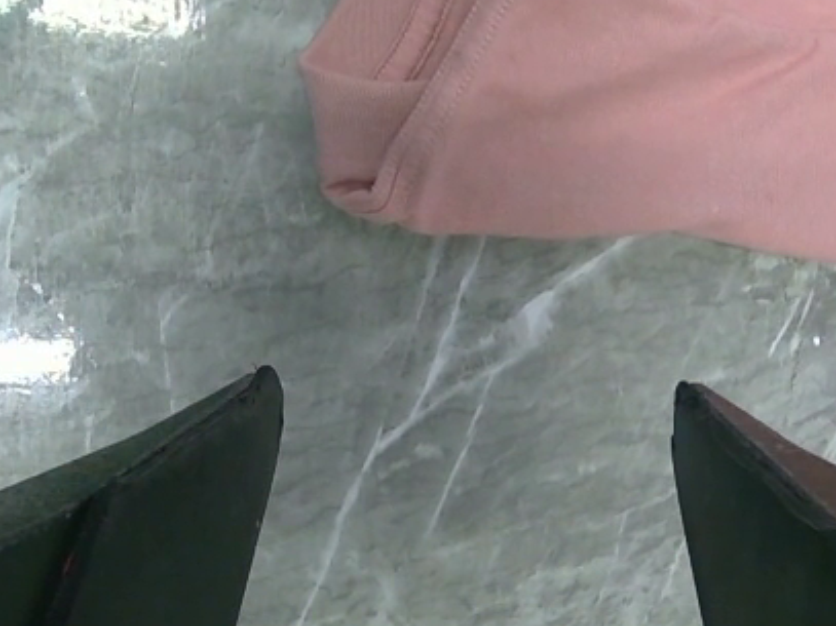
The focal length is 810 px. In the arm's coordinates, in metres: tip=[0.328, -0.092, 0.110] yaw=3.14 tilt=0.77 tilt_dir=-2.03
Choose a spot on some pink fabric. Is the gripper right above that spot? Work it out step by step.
Pink fabric: pixel (804, 29)
Where the gripper would land: (357, 297)
Offset right in the picture ≈ 0.151 m
Offset up in the picture ≈ 0.083 m
Picture right, in the arm's axes = (cos(yaw), sin(yaw)) = (cos(3.14), sin(3.14)) = (-1.000, 0.002)
Picture up, in the arm's axes = (-sin(yaw), cos(yaw)) = (-0.002, -1.000)
Move = offset right * picture right + offset up * picture up = 0.151 * (-1.000, 0.002) + 0.083 * (-0.002, -1.000) = (-0.151, -0.083) m
Target = tip + move = (0.328, -0.092) + (-0.151, -0.083) = (0.177, -0.175) m
Length of the move = sqrt((-0.151)^2 + (-0.083)^2) = 0.172 m
Lined up (within 0.02 m)? 0.172 >= 0.02, so no
